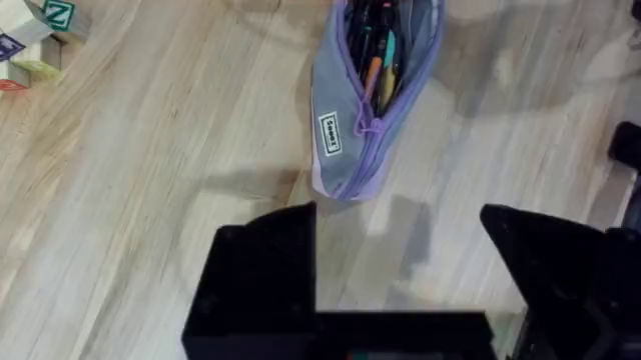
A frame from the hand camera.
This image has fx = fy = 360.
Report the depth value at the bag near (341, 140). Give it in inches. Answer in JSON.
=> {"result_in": 13.3}
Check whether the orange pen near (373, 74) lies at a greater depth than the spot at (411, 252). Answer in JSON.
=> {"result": false}
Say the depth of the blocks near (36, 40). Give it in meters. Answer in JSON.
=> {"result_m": 0.354}
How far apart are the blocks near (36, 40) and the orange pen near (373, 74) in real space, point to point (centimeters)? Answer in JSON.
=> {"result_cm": 32.7}
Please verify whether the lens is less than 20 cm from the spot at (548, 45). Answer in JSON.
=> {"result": false}
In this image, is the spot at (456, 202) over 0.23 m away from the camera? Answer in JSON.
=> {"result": true}
